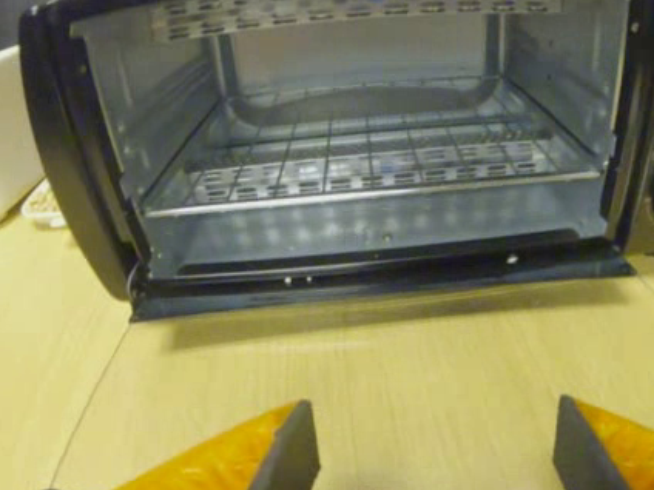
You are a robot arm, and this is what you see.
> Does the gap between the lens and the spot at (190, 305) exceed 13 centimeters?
yep
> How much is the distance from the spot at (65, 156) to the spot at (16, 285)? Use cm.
22.6 centimeters
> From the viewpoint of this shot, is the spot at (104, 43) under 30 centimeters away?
yep
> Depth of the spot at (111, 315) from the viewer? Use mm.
313 millimeters
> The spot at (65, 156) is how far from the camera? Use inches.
8.2 inches
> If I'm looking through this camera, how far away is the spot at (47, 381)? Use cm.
26.6 centimeters
